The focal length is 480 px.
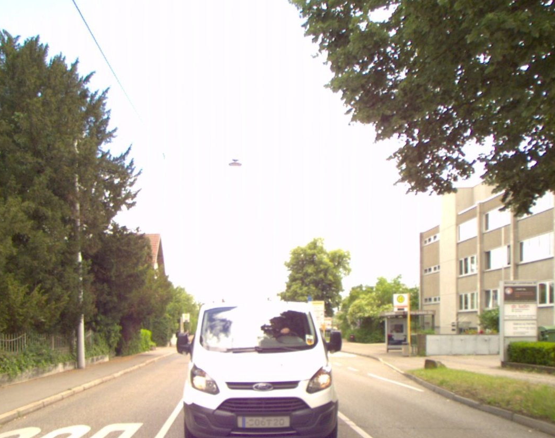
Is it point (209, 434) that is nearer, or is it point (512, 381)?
point (209, 434)

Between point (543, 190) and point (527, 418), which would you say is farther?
point (543, 190)

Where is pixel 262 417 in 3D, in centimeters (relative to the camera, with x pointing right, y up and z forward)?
(-16, -224, 513)

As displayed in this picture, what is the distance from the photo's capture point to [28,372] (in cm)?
1288

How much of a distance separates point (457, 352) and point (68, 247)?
19.9 m

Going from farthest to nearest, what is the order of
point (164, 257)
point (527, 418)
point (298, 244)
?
1. point (298, 244)
2. point (164, 257)
3. point (527, 418)

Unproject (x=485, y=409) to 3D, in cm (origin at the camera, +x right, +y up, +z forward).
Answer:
(414, -378, 935)

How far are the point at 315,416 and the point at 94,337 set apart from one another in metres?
17.5

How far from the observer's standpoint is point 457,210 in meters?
48.1

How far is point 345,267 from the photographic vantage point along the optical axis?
69.5 meters

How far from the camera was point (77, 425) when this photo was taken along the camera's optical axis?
7.94m

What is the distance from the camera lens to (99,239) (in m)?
18.6

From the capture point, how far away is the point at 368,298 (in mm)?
54014

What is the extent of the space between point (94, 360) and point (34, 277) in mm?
6623

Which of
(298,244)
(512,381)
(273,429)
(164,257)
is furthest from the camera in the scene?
(298,244)

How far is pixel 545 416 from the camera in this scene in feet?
25.9

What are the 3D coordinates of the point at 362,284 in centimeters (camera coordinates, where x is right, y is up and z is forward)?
(1023, -817, 5971)

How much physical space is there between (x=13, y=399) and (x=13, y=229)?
4.81 m

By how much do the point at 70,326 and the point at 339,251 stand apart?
54797 mm

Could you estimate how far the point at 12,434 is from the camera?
7.37 meters

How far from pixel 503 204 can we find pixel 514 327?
33.2ft

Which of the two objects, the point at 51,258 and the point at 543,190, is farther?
the point at 51,258

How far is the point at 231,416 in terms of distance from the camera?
517cm
